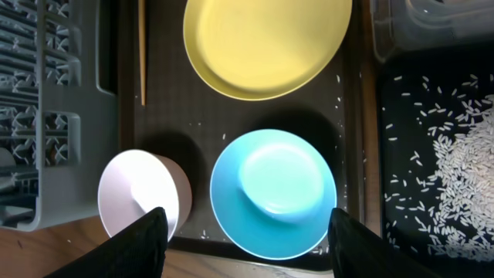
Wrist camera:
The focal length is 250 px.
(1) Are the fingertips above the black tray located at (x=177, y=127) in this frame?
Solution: Nope
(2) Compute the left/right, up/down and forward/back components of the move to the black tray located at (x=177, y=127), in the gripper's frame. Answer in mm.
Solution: left: 87, down: 51, forward: 225
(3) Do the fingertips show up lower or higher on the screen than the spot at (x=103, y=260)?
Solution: Higher
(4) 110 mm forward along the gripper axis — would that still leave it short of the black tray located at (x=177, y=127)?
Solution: Yep
